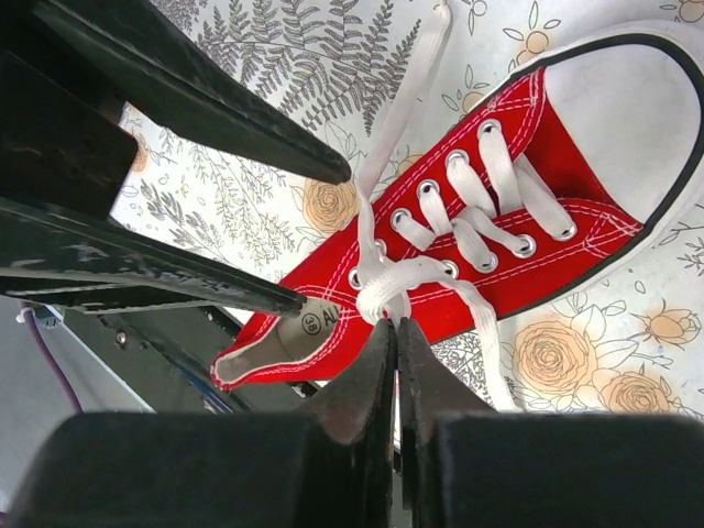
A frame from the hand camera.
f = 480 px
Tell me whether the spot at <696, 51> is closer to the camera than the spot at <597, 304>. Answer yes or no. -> yes
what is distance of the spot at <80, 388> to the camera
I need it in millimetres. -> Roughly 481 mm from the viewpoint.
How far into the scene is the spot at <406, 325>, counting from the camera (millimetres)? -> 135 mm, roughly.
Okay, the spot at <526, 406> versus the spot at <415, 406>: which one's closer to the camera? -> It's the spot at <415, 406>.
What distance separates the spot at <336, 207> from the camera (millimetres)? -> I'd estimate 277 mm.
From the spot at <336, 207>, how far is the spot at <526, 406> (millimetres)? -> Just about 151 mm.
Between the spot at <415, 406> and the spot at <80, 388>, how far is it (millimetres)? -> Close to 493 mm.
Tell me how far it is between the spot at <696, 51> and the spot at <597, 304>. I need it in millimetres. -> roughly 110 mm
